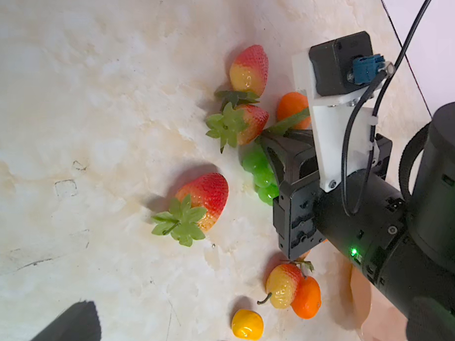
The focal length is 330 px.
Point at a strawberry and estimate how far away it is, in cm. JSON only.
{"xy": [237, 124], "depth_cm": 27.8}
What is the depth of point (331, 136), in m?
0.216
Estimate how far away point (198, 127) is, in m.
0.289
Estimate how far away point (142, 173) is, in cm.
25.1
